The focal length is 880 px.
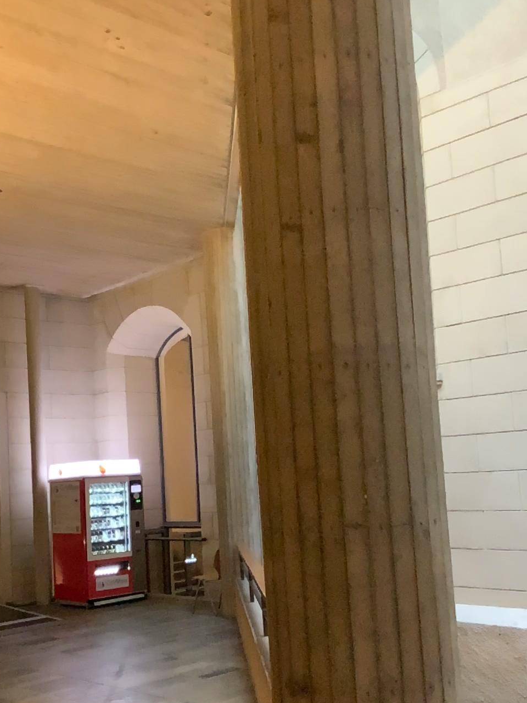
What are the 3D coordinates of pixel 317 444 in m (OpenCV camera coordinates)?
(0.14, 0.25, 2.35)

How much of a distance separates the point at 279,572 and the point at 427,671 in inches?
18.5

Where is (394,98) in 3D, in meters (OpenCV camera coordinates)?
(0.37, -0.71, 2.53)

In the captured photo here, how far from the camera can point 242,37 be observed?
2.59m

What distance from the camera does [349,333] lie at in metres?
2.36

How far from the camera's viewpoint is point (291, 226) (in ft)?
8.10

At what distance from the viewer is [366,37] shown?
8.26 feet

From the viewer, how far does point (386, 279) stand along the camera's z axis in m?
2.42

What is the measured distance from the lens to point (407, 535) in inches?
91.5

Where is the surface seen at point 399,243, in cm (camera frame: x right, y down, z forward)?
(37, -30, 245)

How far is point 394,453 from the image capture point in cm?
235

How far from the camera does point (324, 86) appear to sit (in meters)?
2.46

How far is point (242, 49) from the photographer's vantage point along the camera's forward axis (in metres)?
2.58
